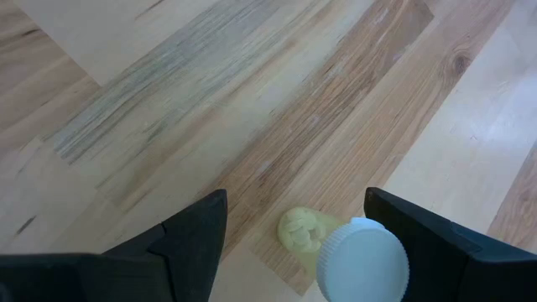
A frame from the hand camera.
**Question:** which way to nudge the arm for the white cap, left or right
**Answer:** right

